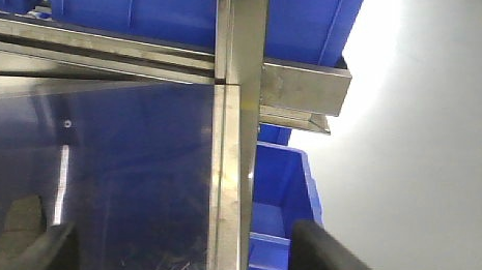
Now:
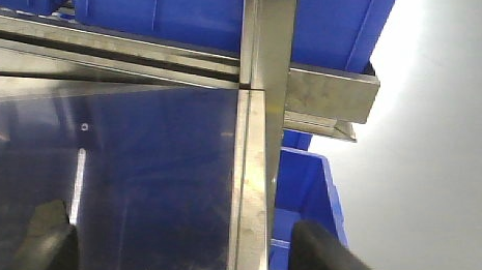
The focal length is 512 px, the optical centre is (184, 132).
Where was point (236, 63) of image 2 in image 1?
[212, 59]
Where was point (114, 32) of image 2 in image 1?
[90, 30]
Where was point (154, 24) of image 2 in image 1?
[130, 21]
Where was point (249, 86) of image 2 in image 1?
[224, 81]
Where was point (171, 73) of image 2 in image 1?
[148, 70]
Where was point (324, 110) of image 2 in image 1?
[299, 103]
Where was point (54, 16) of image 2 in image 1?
[30, 14]
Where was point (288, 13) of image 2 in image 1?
[260, 9]
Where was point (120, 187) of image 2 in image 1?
[97, 182]
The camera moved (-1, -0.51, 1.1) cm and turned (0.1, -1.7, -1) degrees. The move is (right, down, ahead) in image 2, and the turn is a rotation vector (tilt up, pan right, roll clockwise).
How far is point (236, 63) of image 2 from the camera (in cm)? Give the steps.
Same point in image 1: (212, 59)
Lens distortion: small
Corrected for the turn = (212, 59) rotated by (-0.1, 1.7, 1) degrees = (229, 60)
Shift in x = 229 − 236 = -7 px, too small to triangulate
Depth ≈ 73.1 cm
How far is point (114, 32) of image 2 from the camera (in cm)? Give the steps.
Same point in image 1: (90, 30)
Lens distortion: small
Corrected for the turn = (90, 30) rotated by (-0.1, 1.7, 1) degrees = (107, 30)
Shift in x = 107 − 114 = -7 px, too small to triangulate
Depth ≈ 75.8 cm
